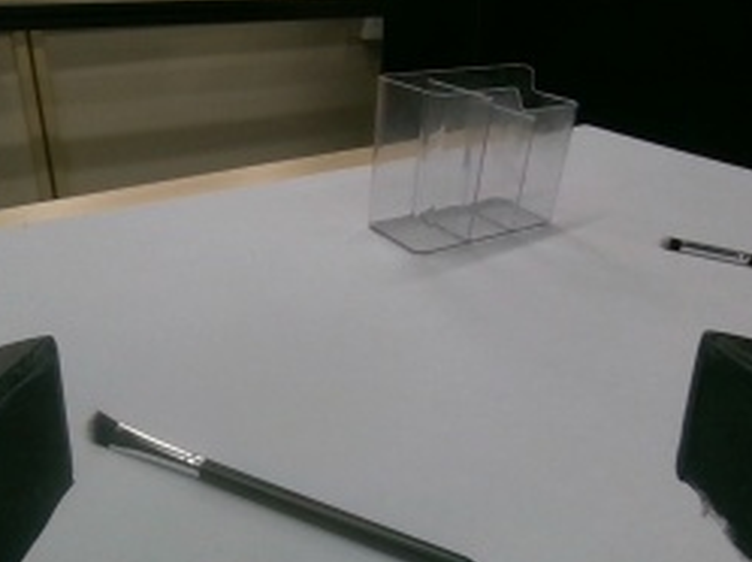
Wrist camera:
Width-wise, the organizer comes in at 5.3 in.
